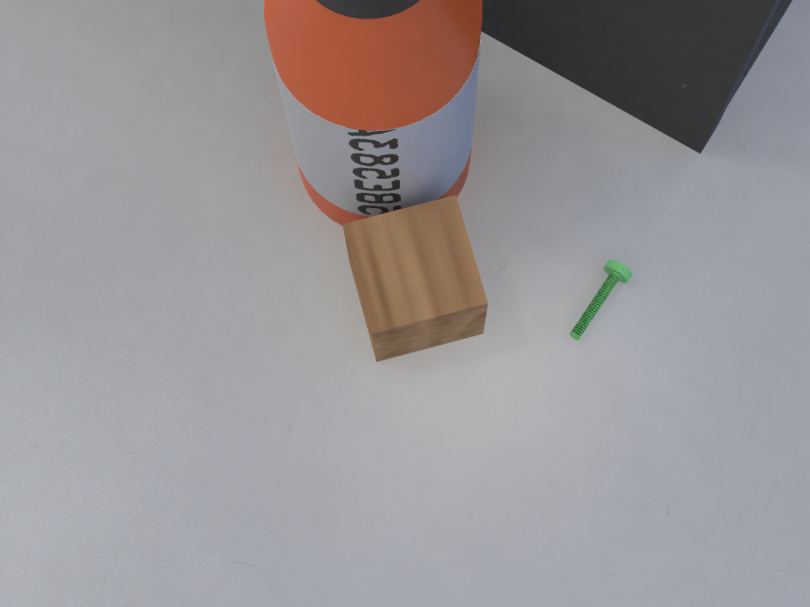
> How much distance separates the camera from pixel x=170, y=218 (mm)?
377mm
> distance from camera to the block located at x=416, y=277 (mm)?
341mm
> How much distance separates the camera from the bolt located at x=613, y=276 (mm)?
365mm
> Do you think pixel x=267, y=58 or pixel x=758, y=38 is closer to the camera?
pixel x=758, y=38
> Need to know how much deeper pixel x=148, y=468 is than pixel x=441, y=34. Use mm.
70mm
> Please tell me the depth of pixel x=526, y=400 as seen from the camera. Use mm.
362mm
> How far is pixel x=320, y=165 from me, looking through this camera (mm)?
339mm
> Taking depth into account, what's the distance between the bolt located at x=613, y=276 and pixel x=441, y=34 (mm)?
103mm
